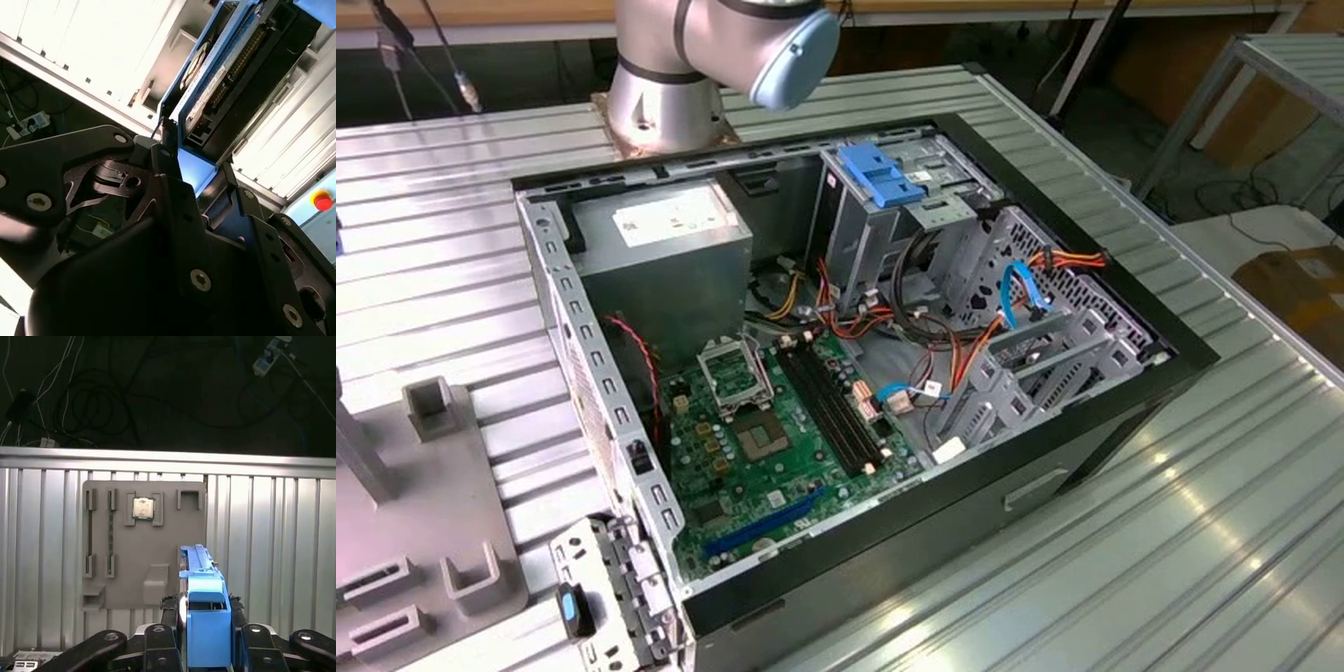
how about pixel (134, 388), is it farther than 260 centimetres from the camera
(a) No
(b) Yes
a
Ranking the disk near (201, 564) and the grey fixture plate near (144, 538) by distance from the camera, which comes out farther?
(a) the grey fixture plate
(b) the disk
a
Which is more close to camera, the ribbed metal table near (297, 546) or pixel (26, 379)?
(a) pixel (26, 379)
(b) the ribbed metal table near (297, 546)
b
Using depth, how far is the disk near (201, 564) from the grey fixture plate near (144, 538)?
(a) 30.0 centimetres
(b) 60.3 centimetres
a
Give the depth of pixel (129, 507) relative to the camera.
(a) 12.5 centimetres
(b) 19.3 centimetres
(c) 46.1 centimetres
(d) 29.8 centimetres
c
